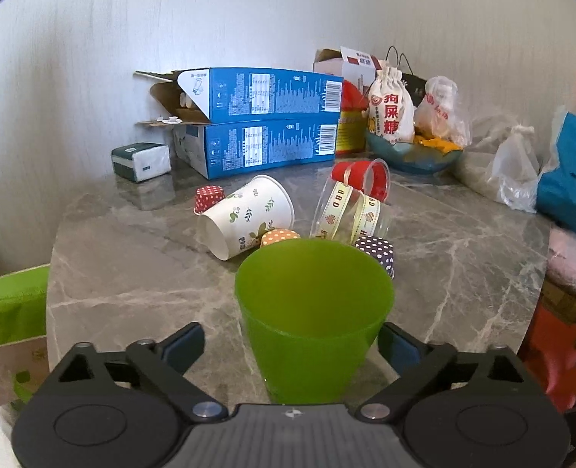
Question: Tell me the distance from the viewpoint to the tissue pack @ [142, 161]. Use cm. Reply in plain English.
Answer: It's about 49 cm away.

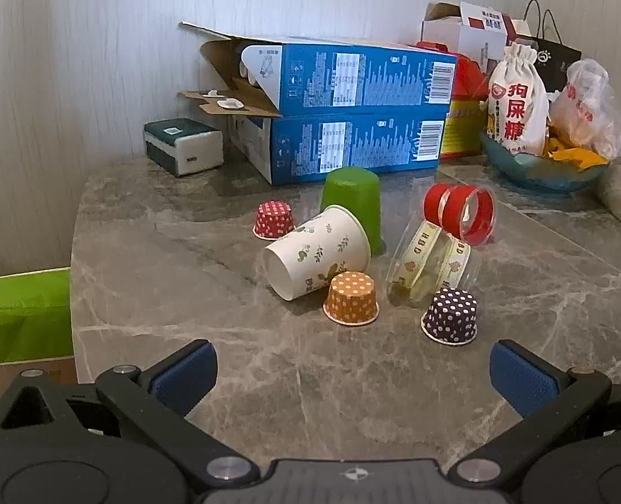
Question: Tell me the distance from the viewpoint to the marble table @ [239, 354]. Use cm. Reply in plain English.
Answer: It's about 32 cm away.

